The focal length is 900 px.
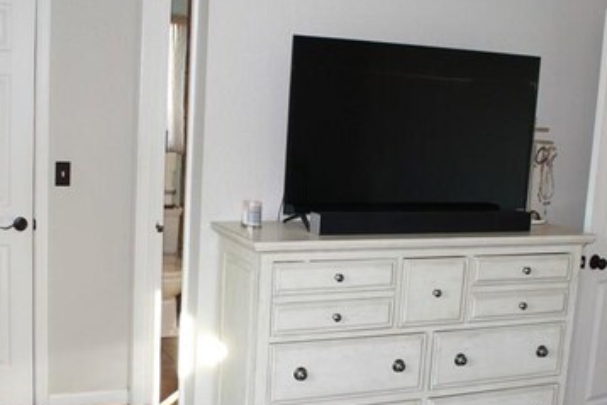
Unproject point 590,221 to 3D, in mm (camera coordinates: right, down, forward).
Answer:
(1263, 84, 3980)

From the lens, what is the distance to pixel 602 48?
4006 mm

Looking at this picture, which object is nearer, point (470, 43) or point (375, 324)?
point (375, 324)

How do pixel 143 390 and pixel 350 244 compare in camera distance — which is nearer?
pixel 350 244

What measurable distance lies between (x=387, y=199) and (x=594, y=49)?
138 centimetres

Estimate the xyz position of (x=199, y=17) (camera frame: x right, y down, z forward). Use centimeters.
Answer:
(-39, -69, 343)

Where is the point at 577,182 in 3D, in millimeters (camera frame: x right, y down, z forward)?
(1290, -93, 4277)

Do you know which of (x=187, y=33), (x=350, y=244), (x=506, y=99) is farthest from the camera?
(x=187, y=33)

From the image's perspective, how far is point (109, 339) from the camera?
4.34 metres

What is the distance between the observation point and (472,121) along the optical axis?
12.1 feet

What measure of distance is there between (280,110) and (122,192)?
112 cm

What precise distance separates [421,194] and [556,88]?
3.20ft

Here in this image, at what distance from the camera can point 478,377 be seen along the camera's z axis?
3.52m

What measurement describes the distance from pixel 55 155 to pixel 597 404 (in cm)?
277

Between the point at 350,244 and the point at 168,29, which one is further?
the point at 168,29

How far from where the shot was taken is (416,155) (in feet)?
11.7

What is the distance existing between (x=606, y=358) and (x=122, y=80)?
2588 mm

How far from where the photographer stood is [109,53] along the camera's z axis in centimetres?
417

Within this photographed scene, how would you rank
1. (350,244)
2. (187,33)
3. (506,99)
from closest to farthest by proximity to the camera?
(350,244)
(506,99)
(187,33)

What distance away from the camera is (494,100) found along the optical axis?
3714 millimetres

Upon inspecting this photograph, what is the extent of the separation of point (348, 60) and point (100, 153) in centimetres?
141

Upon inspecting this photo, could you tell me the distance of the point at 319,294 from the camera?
3.16 metres

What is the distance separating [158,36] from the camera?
13.7 feet
